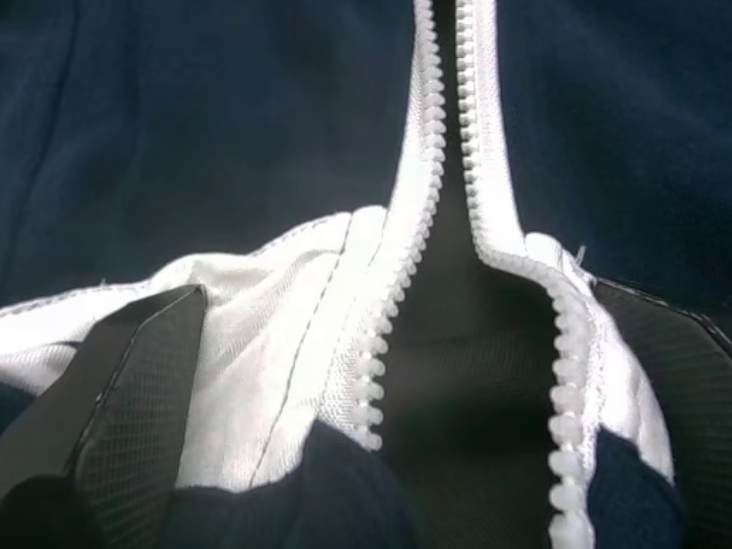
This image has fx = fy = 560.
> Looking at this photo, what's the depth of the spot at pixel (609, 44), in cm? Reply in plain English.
12.3cm from the camera.
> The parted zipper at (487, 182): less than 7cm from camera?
No.
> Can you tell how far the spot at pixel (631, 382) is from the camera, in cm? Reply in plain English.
Approximately 8.2cm.
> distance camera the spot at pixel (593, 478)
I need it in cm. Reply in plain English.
Depth: 7.0cm.
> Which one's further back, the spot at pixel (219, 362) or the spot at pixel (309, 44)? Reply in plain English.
The more distant is the spot at pixel (309, 44).
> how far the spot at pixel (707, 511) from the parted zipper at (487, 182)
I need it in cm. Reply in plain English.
Roughly 6.3cm.
